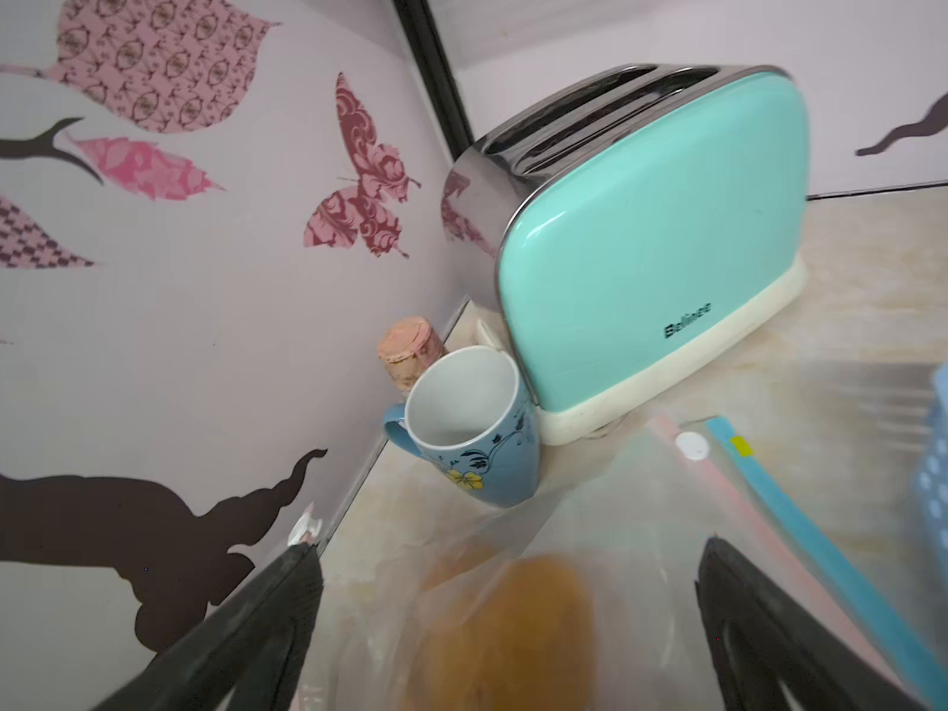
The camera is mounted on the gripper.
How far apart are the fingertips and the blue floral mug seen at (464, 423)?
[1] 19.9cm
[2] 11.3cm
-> [1] 19.9cm
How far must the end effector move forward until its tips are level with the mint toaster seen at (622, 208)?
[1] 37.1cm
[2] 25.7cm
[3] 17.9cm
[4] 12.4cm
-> [3] 17.9cm
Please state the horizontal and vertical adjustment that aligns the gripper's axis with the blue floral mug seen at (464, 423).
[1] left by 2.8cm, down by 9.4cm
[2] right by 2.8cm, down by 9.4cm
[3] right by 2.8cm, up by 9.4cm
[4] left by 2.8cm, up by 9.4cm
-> [1] left by 2.8cm, down by 9.4cm
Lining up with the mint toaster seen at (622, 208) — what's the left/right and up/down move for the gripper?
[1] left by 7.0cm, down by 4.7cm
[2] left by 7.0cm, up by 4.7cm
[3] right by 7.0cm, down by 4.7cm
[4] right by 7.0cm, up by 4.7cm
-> [4] right by 7.0cm, up by 4.7cm
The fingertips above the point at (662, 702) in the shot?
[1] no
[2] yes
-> [2] yes
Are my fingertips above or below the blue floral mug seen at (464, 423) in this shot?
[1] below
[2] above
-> [1] below
